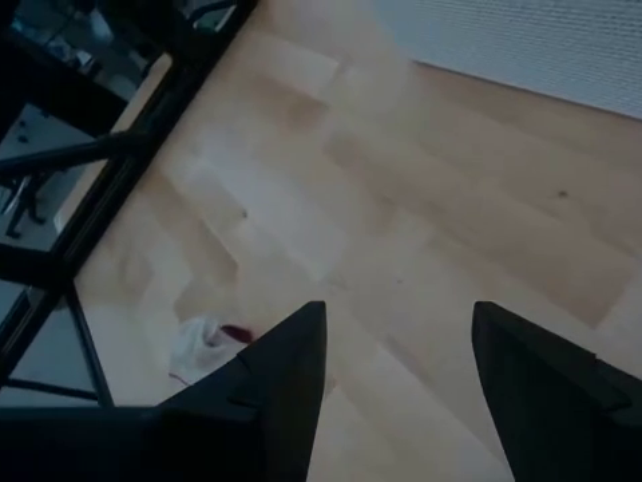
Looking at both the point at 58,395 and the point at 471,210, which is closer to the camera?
the point at 471,210

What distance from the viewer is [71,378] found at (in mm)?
546

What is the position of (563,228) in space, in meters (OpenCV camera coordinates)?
(0.144, -0.008, 0.246)

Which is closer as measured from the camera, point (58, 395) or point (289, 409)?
point (289, 409)

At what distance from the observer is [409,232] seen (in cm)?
31.4

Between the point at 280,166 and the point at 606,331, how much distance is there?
1.042 feet

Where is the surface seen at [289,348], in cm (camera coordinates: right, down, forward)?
(-0.5, 1.9, 7.7)

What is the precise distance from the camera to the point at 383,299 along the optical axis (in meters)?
0.308

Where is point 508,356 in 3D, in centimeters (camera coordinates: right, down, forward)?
(3.6, 2.2, 8.1)

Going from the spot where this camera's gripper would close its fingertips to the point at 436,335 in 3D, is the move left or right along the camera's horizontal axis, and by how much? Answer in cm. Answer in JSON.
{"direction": "right", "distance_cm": 5.5}

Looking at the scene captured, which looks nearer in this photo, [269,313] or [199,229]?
[269,313]

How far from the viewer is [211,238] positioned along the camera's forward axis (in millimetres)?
467

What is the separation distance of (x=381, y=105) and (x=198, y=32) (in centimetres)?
32.7

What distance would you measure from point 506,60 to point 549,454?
26.8cm

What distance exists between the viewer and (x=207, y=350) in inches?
13.35

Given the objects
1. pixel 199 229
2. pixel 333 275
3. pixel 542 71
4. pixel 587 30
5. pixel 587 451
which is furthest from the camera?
pixel 199 229

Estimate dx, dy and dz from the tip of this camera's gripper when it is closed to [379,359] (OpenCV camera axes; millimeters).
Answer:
(20, 61, 186)

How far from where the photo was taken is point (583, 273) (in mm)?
231

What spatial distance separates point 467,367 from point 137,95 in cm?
66.4

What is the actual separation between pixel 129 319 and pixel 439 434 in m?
0.390

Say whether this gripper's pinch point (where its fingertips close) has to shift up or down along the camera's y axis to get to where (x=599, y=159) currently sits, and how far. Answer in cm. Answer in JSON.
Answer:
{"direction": "up", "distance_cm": 6.8}

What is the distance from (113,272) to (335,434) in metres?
0.406

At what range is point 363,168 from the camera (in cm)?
36.6

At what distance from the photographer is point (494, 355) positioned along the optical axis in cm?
8.7

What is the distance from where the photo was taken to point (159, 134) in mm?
612

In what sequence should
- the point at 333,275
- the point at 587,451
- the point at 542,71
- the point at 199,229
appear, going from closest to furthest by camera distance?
the point at 587,451
the point at 542,71
the point at 333,275
the point at 199,229

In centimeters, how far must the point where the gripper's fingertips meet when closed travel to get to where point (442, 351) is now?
17.6
